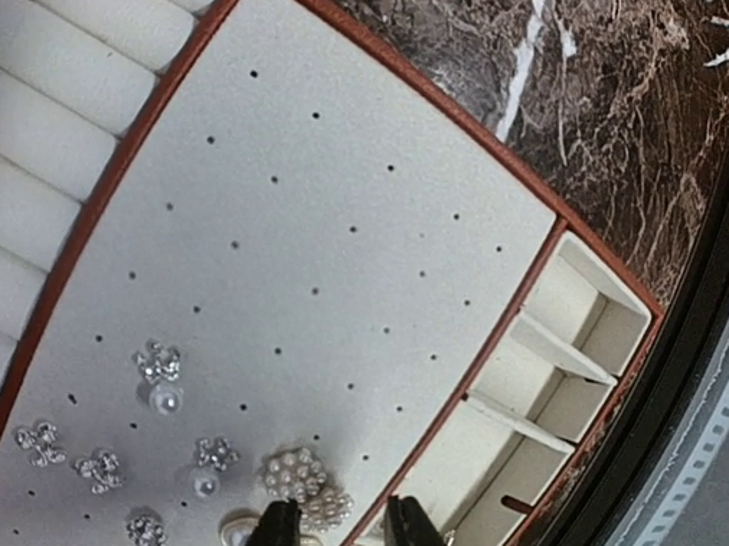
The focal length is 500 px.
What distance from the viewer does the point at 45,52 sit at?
7.0cm

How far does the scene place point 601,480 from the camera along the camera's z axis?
19.2 centimetres

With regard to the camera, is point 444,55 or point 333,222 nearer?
point 333,222

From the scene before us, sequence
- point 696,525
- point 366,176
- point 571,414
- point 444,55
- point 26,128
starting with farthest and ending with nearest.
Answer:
1. point 696,525
2. point 571,414
3. point 444,55
4. point 366,176
5. point 26,128

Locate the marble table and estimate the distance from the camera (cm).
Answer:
(647, 126), 15.1 cm

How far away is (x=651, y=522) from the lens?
21.9 cm

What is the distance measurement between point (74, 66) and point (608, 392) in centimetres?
16.4

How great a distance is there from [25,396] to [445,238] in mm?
95

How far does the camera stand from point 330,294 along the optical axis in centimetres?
9.9

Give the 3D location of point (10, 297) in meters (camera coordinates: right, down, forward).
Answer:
(-0.067, 0.005, 0.077)

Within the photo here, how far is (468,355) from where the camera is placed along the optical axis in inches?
4.53

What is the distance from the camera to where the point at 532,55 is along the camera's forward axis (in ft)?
0.420

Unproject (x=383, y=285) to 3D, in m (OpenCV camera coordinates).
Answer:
(0.004, 0.003, 0.103)

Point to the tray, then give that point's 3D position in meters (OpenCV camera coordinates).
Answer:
[402, 88], at (0.008, -0.037, 0.094)

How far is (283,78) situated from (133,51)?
1.13 inches

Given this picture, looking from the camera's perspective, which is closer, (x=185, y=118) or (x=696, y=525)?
(x=185, y=118)

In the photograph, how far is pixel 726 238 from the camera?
0.186 metres

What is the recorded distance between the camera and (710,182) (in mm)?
172

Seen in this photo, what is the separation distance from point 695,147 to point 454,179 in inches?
5.22
